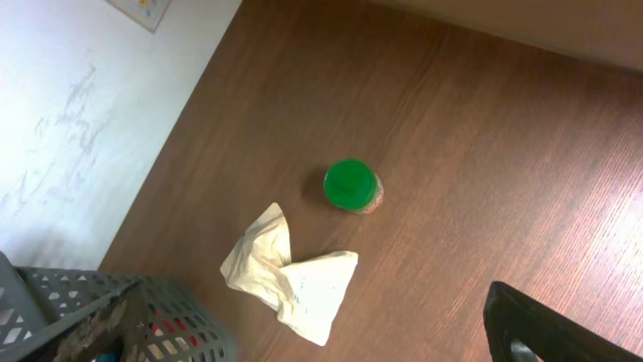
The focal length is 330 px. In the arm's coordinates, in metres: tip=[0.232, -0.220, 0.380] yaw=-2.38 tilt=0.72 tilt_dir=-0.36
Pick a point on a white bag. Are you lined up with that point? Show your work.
White bag: at (299, 288)
Going straight down, the gripper lands at: (418, 260)
Error right in the image ~ -0.158 m
Error up in the image ~ -0.039 m
Image right, in the arm's axes = (cos(yaw), sin(yaw)) = (cos(-2.38), sin(-2.38)) = (-0.724, -0.690)
Image up, in the arm's axes = (-sin(yaw), cos(yaw)) = (0.690, -0.724)
Move = error right * image right + error up * image up = -0.158 * (-0.724, -0.690) + (-0.039) * (0.690, -0.724) = (0.087, 0.137) m
Target = tip + move = (0.232, -0.220) + (0.087, 0.137) = (0.319, -0.083) m
Distance to move = sqrt(0.087**2 + 0.137**2) = 0.162 m
Lined up (within 0.02 m)? 0.162 >= 0.02, so no
